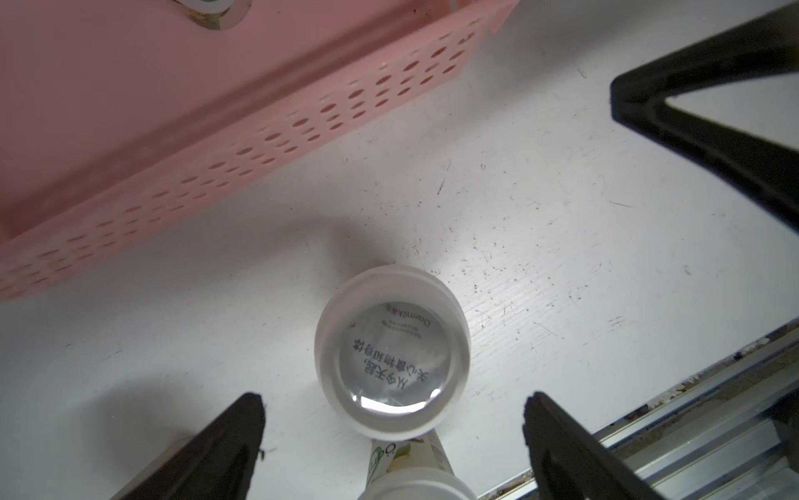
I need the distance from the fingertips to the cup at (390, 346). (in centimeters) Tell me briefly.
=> About 2.5 cm.
